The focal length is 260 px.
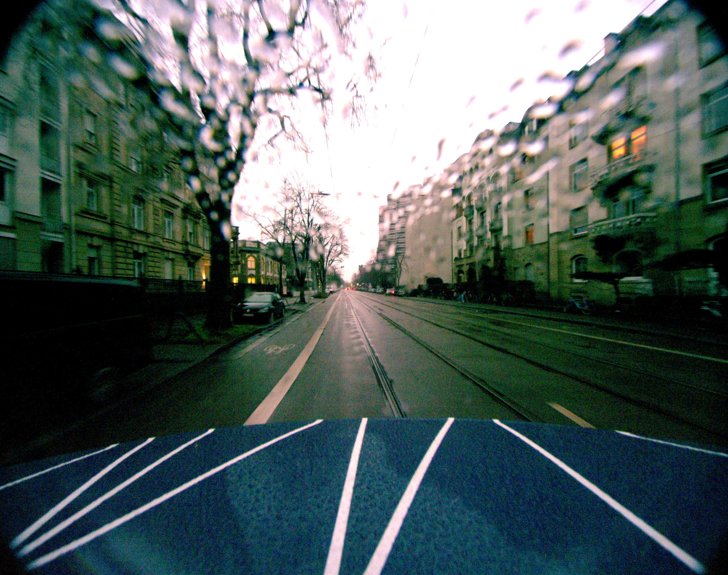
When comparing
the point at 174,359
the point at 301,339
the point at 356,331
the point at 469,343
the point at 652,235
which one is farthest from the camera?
the point at 652,235

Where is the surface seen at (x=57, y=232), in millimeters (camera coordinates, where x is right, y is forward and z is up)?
(-15461, 12829, 2898)

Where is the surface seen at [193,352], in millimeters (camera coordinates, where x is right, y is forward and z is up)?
(-4487, 6671, -1630)

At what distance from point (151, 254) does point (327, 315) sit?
14301 millimetres

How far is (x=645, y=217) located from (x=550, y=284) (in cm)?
861

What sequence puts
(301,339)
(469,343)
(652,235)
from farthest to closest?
(652,235) > (301,339) > (469,343)

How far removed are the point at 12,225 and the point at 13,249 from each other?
1055 mm

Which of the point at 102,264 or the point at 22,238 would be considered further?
the point at 102,264

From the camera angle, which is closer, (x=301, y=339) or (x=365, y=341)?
(x=365, y=341)

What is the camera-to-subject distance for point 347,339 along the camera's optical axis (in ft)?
27.2

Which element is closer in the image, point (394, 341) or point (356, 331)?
point (394, 341)

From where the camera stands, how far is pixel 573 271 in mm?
20002

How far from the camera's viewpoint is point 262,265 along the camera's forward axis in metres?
44.1

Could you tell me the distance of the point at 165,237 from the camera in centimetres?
2080

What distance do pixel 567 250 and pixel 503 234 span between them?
8073 mm

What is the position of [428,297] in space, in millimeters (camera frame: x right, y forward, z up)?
(8796, 35884, -1008)

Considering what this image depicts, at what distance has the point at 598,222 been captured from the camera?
1741cm

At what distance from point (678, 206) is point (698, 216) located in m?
1.00

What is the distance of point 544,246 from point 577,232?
9.28 feet

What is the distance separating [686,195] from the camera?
13267 millimetres

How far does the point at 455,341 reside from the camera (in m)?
7.66

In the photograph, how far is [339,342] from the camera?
25.6 ft

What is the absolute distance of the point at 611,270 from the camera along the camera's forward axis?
1672 cm
